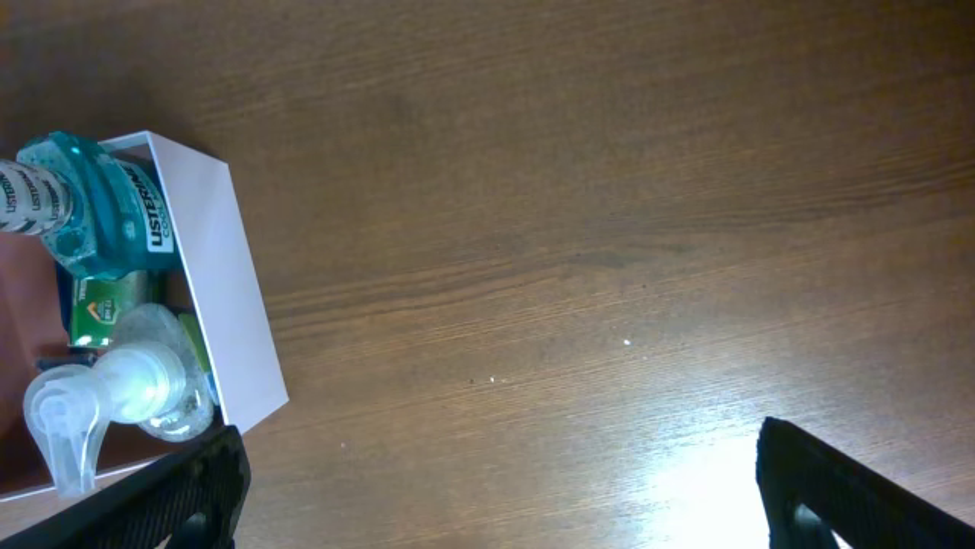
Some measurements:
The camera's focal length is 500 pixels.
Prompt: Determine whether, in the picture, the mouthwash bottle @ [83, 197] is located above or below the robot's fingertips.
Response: Above.

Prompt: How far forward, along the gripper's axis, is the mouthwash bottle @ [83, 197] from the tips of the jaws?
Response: 165 mm.

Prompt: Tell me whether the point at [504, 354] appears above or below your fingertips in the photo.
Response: Above.

